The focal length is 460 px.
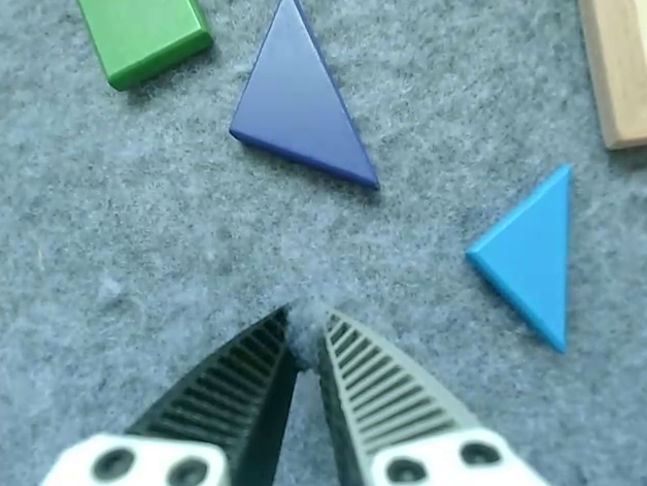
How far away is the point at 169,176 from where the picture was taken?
0.477ft

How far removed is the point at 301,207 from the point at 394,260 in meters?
0.031

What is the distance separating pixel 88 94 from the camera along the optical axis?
0.153m

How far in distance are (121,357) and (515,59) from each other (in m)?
0.144

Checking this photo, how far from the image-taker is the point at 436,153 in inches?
5.19

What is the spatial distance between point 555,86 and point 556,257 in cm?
4.8

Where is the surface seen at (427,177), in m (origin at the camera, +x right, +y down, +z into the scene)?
(0.029, -0.018, 0.132)

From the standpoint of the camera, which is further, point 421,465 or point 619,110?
point 619,110

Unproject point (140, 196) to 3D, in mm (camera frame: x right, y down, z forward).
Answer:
(-57, -15, 146)

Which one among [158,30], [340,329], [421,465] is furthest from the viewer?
[158,30]

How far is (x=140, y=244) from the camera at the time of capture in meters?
0.145

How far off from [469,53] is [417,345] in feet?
0.274

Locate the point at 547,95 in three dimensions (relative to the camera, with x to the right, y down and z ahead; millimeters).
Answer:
(61, -40, 128)

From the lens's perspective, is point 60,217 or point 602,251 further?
point 60,217

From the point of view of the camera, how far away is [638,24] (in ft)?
0.389

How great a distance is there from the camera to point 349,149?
12.7 centimetres

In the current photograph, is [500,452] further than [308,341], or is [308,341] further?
[308,341]

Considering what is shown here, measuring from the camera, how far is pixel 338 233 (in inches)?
5.29

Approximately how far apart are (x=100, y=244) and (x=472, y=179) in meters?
0.114

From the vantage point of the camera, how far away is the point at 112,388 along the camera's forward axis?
142 mm

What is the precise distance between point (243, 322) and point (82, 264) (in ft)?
0.183

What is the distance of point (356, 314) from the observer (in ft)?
0.431

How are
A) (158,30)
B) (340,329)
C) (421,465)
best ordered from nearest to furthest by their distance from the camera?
(421,465) → (340,329) → (158,30)
